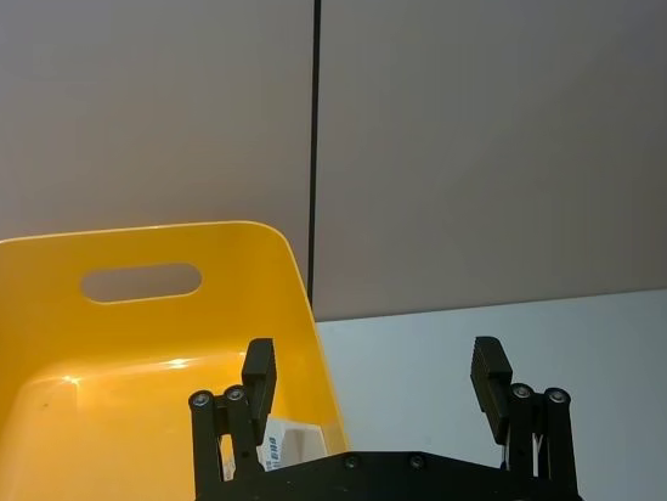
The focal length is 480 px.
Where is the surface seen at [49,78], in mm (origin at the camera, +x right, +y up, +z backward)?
(-159, 96, -270)

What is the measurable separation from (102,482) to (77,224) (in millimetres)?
169

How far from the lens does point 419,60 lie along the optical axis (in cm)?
29.7

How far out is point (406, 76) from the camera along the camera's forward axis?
30.2 centimetres

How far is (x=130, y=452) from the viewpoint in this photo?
0.32 m

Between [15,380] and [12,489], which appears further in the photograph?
[15,380]

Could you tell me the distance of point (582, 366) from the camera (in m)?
0.40

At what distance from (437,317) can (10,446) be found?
1.103ft

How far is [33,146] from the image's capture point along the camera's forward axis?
291 millimetres

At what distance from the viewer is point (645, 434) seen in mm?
352

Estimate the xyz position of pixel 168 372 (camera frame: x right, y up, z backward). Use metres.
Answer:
(-0.127, -0.094, -0.369)

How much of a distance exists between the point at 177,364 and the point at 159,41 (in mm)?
232

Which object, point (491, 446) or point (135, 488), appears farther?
point (491, 446)

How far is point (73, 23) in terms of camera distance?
0.26 meters

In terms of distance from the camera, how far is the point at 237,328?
14.90 inches

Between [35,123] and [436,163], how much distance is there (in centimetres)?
25.7

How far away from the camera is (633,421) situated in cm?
36.0

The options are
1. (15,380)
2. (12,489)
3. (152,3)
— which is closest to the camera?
(152,3)

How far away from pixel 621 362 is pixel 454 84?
0.928ft

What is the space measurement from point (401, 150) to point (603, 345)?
0.862 ft

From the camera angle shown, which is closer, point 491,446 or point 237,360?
point 491,446

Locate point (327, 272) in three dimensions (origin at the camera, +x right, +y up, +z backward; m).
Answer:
(-0.005, -0.018, -0.392)

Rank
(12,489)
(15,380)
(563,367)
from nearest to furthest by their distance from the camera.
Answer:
(12,489) < (15,380) < (563,367)
